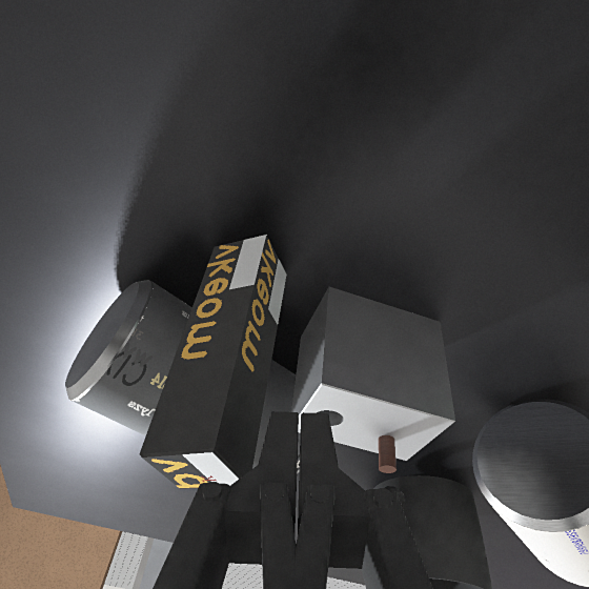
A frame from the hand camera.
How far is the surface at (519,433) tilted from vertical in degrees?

0°

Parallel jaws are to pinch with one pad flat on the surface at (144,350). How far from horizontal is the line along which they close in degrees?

30°

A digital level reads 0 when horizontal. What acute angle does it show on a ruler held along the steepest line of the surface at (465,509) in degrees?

87°

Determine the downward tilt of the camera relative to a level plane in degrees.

44°

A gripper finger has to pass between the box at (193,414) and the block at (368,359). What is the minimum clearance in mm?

22 millimetres

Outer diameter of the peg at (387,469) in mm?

8 millimetres

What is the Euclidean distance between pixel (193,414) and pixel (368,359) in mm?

87 millimetres

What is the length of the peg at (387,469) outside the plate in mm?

14 millimetres

